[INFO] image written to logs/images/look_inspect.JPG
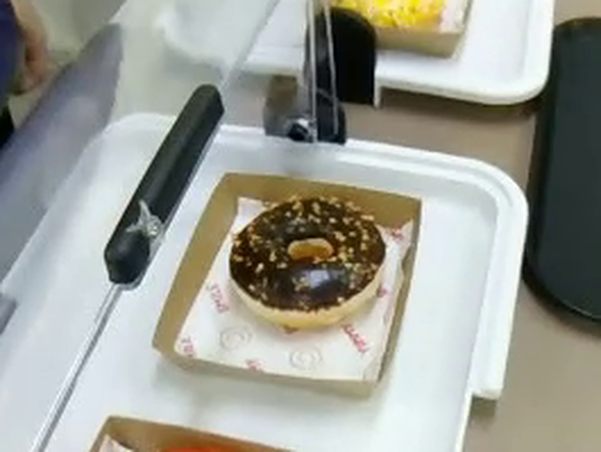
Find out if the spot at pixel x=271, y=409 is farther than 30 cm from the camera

Yes

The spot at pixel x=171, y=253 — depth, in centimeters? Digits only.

53.0

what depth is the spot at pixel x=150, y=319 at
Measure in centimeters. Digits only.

49.6

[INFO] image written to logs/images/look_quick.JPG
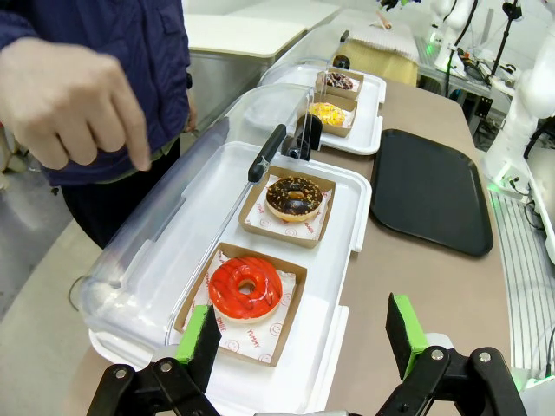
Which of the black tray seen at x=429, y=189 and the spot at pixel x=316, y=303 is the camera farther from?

black tray seen at x=429, y=189

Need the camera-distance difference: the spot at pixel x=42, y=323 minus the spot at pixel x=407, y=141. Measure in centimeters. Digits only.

38.3

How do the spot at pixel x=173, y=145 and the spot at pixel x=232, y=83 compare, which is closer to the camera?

spot at pixel x=173, y=145

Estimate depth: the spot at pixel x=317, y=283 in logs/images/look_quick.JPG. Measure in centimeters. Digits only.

43.9

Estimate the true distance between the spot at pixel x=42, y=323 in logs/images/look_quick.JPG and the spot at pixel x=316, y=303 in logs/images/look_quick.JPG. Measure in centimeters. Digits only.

138.7

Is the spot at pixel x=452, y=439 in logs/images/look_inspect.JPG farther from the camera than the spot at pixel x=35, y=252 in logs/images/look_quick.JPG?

No

